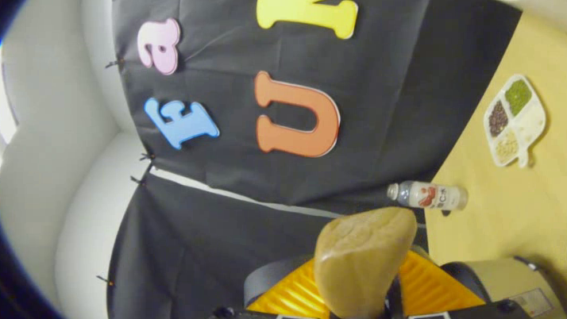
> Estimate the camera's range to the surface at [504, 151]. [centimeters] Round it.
Looks like 34 centimeters.
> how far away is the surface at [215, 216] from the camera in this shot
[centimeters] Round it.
It's about 113 centimeters away.
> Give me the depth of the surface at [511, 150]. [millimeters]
316 millimeters or so.
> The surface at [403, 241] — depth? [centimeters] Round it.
Estimated at 7 centimeters.
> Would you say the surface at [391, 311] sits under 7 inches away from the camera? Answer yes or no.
yes
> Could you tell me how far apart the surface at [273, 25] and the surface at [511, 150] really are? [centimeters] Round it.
Just about 67 centimeters.
